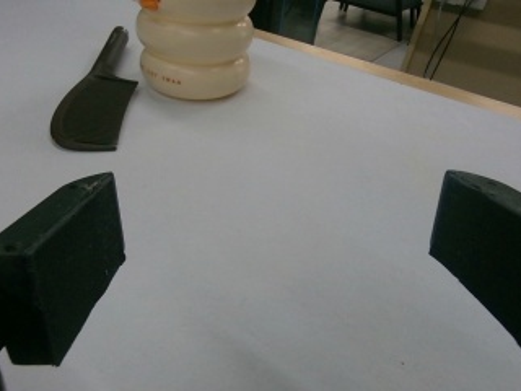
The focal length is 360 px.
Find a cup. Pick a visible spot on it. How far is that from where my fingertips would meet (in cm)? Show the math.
Where the fingertips would meet: at (279, 215), depth ≈ 11.2 cm
Cup: at (194, 51), depth ≈ 28.6 cm
Forward = object depth − fingertip depth = 28.6 − 11.2 = 17.4 cm
Right of the fingertips ≈ -5.5 cm
Down from the fingertips ≈ -12.3 cm
Total distance = √(forward² + right² + down²) = √(17.4² + (-5.5)² + (-12.3)²) = 22.0 cm
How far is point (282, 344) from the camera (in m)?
0.153
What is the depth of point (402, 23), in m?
3.294
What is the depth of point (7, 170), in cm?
22.4
